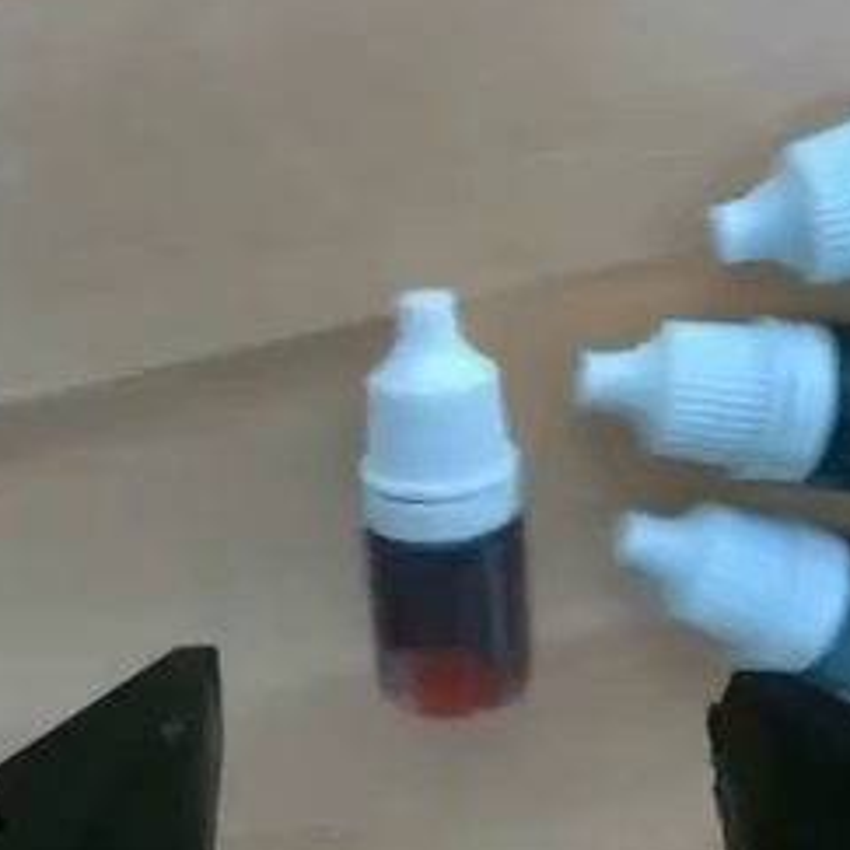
Is the dark red vial located at 449,589 too wide to fit between gripper fingers that open to 3 centimetres?
A. Yes
B. No
Answer: B
Is the small reddish-brown vial located at 442,466 less wide than 3.3 centimetres?
A. No
B. Yes
Answer: B
How should the small reddish-brown vial located at 442,466 be displaced, using the camera's left/right, up/down and forward/back directions, so that it sits where the dark red vial located at 449,589 is?
Answer: Right: 0.1 centimetres, down: 1.3 centimetres and forward: 0.6 centimetres.
